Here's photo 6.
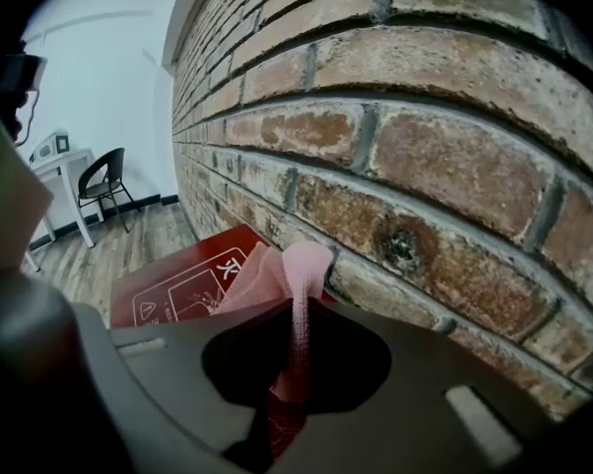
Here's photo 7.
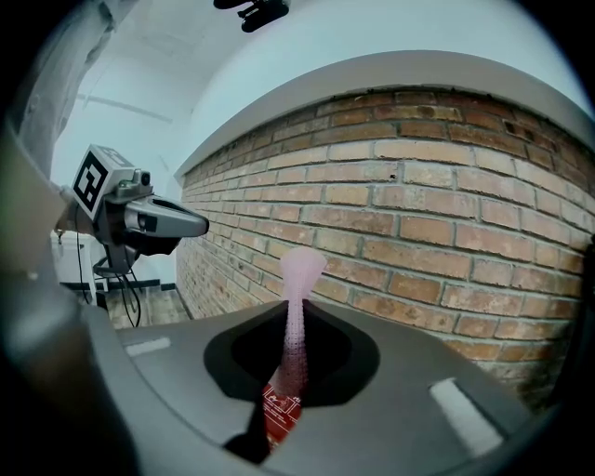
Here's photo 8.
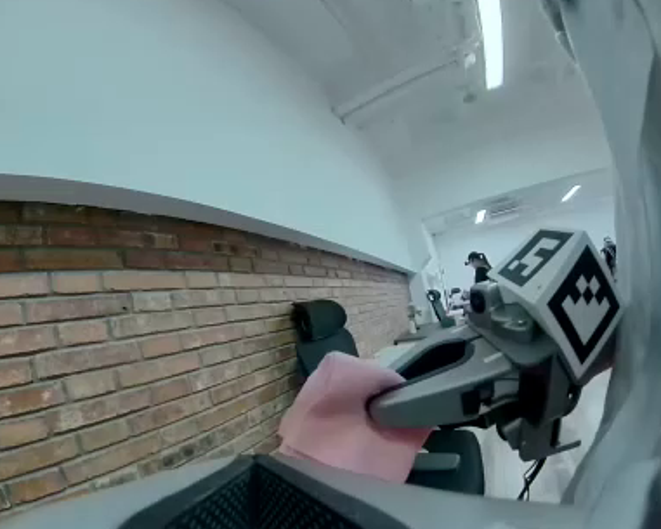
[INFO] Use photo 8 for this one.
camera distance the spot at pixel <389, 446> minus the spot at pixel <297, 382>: -0.79 m
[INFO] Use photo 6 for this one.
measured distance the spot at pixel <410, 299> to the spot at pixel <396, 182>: 0.09 m
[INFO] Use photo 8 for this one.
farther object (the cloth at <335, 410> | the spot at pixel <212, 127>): the spot at pixel <212, 127>
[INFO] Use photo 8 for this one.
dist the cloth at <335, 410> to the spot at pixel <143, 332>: 0.55 m
